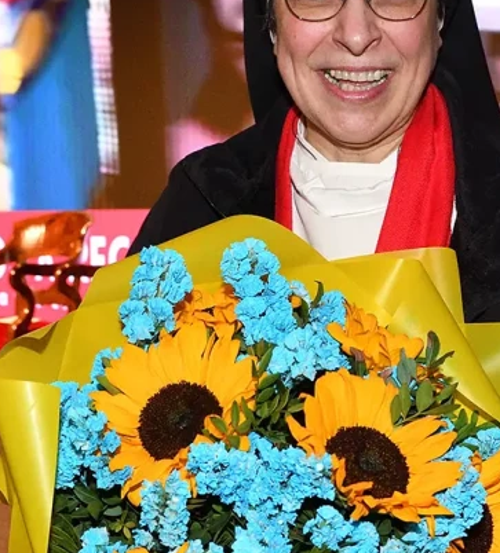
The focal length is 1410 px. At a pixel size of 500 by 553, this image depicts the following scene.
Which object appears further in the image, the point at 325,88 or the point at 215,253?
the point at 325,88

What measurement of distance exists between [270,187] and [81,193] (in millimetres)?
6984

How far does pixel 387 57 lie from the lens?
1.34 metres

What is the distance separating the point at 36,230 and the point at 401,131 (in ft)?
20.2

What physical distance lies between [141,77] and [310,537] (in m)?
7.17

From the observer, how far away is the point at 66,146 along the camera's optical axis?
332 inches

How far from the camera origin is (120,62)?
804cm

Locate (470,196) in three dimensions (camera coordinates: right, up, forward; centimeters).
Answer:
(21, 8, 134)

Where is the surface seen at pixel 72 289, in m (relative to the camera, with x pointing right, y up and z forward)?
(-0.86, -0.07, 6.97)

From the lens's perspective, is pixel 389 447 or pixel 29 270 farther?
pixel 29 270

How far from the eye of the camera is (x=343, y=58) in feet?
4.38

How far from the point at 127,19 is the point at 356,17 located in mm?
6824

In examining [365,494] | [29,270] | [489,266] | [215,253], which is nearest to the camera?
[365,494]

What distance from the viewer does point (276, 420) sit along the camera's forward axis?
35.8 inches

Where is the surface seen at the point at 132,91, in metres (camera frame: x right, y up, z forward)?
(-0.65, 1.02, 7.98)

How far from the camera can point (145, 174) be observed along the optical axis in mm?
7950

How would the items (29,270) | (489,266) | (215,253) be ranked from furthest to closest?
1. (29,270)
2. (489,266)
3. (215,253)

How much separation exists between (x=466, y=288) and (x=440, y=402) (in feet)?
1.18

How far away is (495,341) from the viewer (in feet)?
3.62

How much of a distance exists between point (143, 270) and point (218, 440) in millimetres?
146

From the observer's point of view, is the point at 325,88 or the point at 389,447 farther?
the point at 325,88

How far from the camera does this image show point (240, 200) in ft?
4.69

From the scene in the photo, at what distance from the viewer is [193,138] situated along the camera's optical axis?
7579mm
